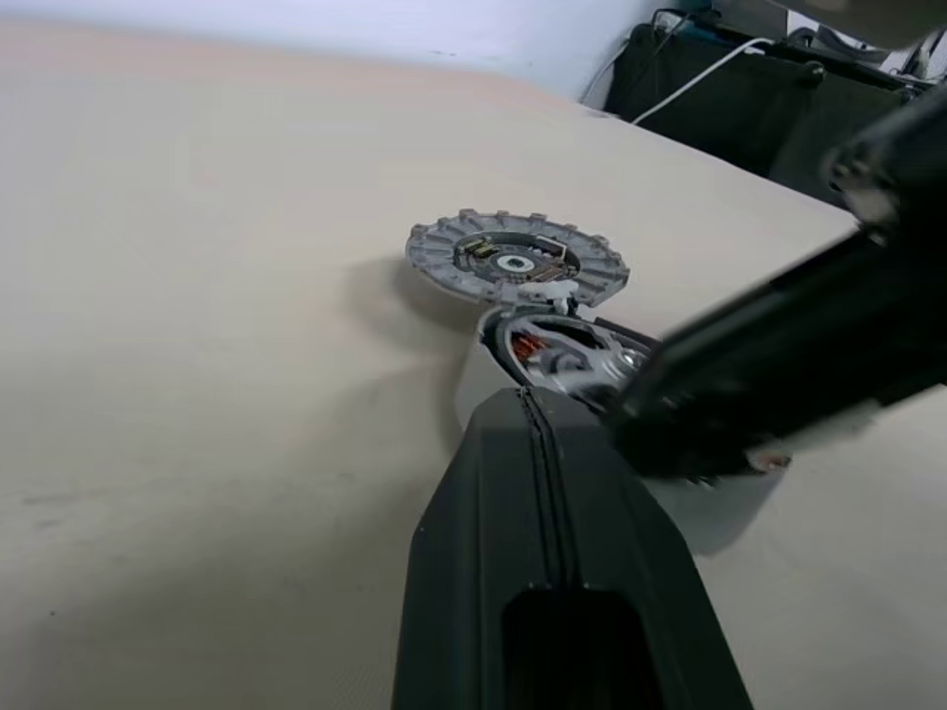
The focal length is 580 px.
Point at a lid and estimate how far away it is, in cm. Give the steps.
Position in the image: (500, 258)
Endpoints: (405, 253), (623, 263)
Span in pixels = sqrt((623 - 405)^2 + (263 - 253)^2) = 218 px
Actual span: about 9.3 cm
Depth = focal length * actual span / span in pixels = 580 * 9.3 / 218 = 24.7 cm
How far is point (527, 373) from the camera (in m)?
0.15
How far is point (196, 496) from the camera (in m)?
0.14
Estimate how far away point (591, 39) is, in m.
0.97
